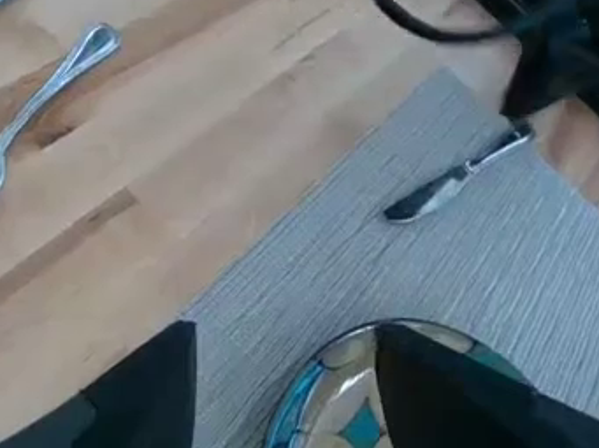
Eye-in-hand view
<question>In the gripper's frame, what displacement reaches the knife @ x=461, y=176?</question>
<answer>158 mm right; 40 mm down; 340 mm forward</answer>
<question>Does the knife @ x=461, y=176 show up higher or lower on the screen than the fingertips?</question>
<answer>Higher</answer>
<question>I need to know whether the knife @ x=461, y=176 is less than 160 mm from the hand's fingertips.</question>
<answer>No</answer>
